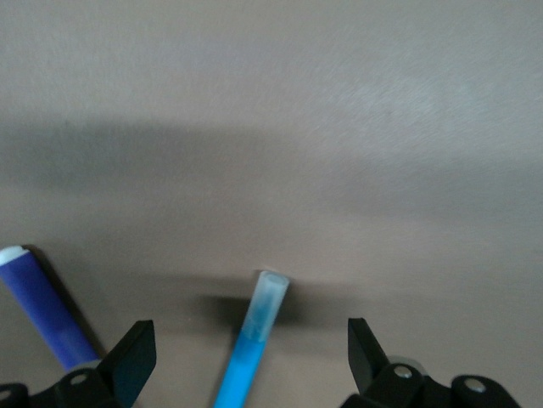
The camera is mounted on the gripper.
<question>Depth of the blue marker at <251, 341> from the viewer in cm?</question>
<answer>17.1 cm.</answer>
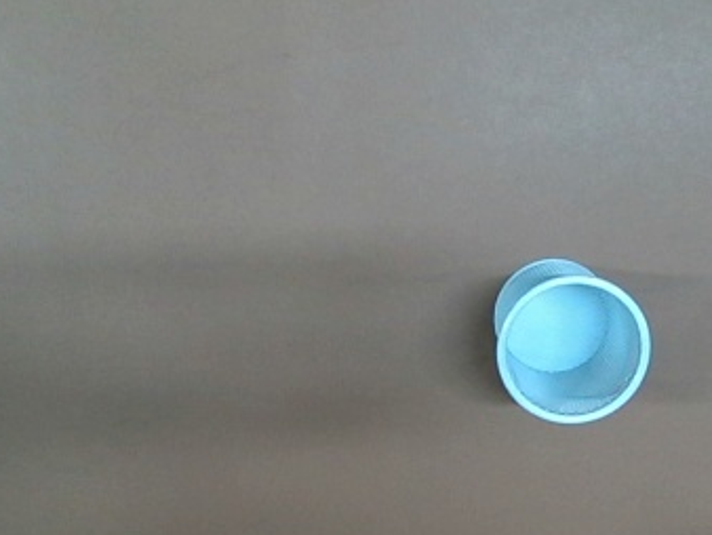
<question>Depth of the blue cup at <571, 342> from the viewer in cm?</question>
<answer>55.7 cm.</answer>
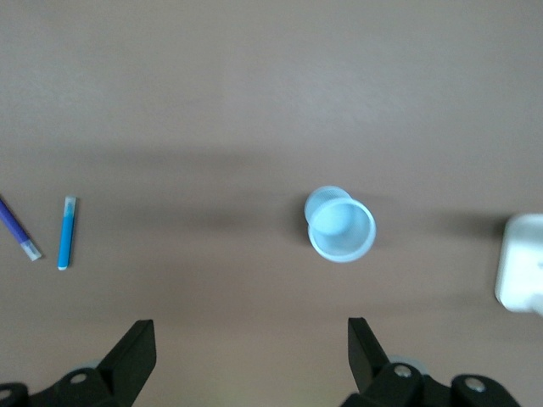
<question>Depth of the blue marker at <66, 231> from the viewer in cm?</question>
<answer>55.0 cm.</answer>
